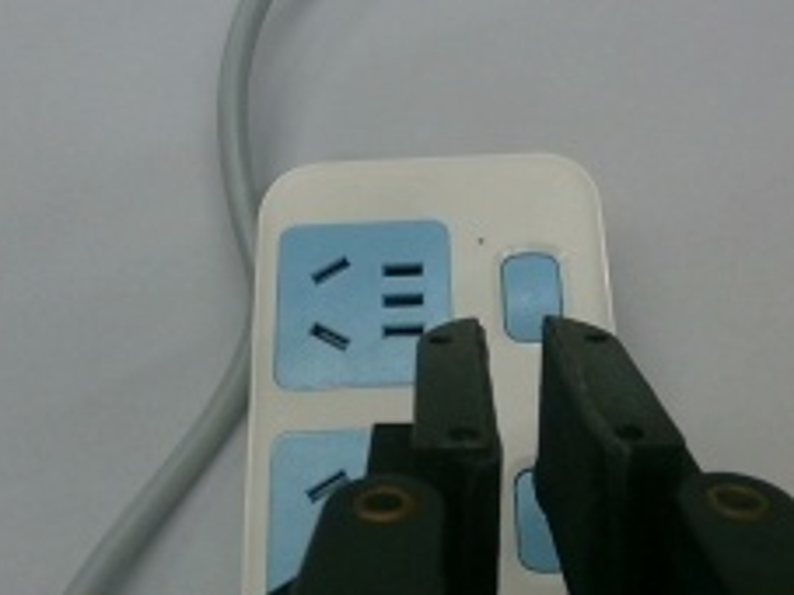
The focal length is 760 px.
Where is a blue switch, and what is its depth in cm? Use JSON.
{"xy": [529, 267], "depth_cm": 15.1}
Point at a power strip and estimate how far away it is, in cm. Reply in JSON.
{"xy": [407, 243], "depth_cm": 15.2}
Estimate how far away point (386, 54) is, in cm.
20.3
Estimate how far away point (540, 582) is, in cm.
13.3
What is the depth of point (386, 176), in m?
0.157
